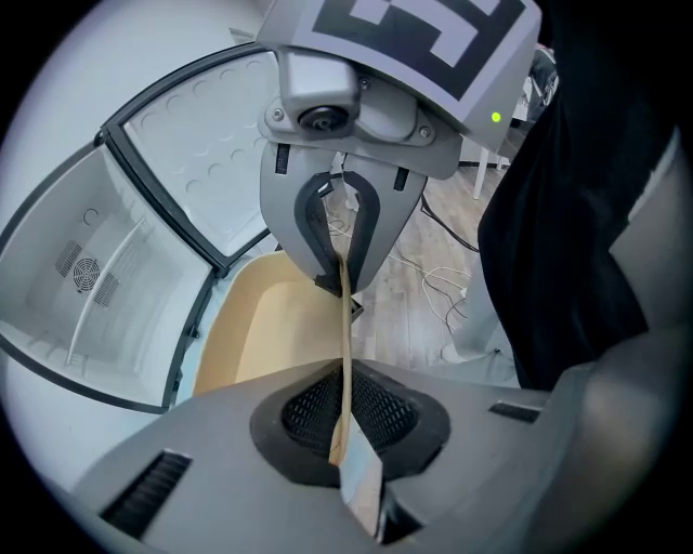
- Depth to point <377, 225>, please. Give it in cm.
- about 9.4 cm
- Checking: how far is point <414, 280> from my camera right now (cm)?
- about 112.1 cm
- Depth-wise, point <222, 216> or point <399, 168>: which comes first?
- point <399, 168>
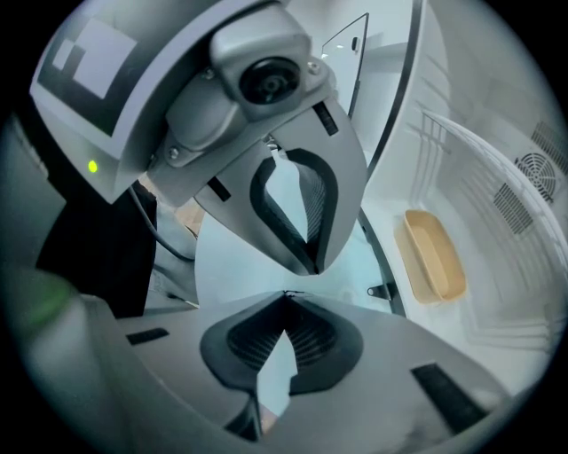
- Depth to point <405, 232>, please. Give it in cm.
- about 18.7 cm
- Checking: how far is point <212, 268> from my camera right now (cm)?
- about 22.9 cm
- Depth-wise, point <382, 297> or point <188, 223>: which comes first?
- point <382, 297>
